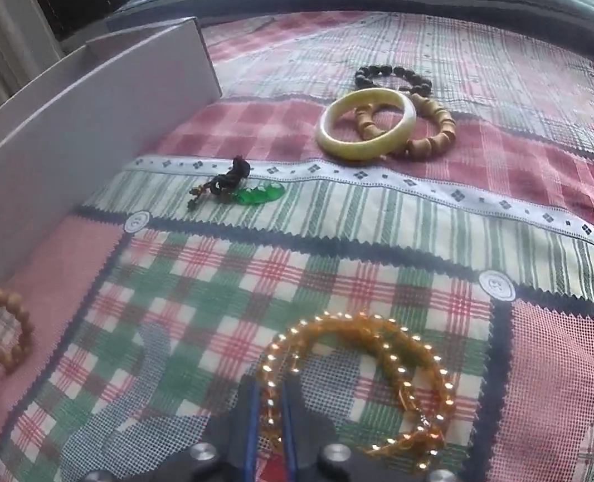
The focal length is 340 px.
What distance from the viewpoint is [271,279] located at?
0.609 feet

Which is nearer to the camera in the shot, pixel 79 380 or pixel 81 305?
pixel 79 380

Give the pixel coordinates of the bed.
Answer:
(580, 366)

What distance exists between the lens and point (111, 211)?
0.26 meters

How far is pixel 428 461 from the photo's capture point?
0.11 m

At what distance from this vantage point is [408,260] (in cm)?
17.5

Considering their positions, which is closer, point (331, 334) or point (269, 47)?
point (331, 334)

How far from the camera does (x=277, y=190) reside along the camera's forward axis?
234mm

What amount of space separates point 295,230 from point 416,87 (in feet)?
0.66

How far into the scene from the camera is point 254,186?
242 millimetres

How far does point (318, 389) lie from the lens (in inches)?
5.62

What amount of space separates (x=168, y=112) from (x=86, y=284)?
190mm

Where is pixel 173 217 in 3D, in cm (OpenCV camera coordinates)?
(-8.9, -1.9, 23.8)

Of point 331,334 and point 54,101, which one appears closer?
point 331,334

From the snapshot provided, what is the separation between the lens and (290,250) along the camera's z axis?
19.7 cm

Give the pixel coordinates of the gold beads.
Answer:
(363,383)

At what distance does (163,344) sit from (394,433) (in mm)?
128

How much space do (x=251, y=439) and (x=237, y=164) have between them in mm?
195

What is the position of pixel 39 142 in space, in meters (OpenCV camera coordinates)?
(-0.208, -0.092, 0.218)
